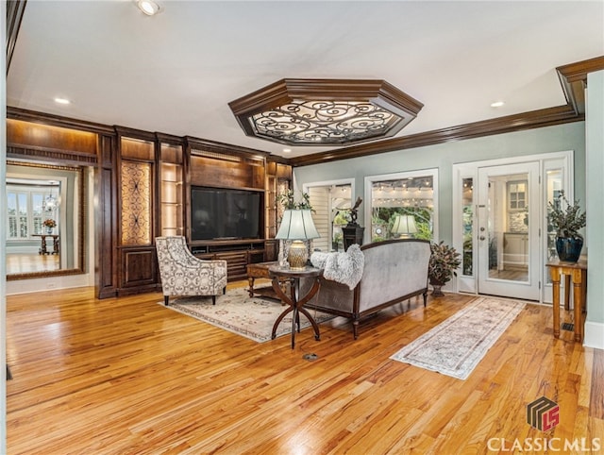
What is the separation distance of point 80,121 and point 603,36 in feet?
19.7

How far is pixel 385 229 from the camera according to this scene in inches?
254

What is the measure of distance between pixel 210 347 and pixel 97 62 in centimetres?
283

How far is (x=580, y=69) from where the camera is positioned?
3180 mm

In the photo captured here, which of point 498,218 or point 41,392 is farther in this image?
point 498,218

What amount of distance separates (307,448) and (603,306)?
3029 millimetres

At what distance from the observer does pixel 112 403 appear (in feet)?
7.06

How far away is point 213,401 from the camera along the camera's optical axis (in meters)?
2.17

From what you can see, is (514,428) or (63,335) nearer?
(514,428)

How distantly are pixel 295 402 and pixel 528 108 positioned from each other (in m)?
4.58

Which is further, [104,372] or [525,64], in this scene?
[525,64]

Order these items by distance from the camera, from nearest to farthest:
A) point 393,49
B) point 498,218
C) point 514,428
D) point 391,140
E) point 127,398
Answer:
point 514,428 → point 127,398 → point 393,49 → point 498,218 → point 391,140

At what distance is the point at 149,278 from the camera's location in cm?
556

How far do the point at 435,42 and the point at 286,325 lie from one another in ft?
9.99

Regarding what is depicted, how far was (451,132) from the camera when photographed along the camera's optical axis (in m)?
5.29

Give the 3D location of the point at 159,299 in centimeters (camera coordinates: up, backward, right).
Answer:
(-108, -501, -213)

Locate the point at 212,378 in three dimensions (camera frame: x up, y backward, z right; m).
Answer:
(-1.12, -2.49, -0.66)

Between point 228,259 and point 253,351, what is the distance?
11.7 ft

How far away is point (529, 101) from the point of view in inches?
163

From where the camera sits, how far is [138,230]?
5.51 meters

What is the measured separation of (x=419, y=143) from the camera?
5.73 metres

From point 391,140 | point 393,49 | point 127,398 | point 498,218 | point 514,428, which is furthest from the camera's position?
point 391,140

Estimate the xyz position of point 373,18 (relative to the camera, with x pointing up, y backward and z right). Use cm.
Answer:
(152, -244, 52)
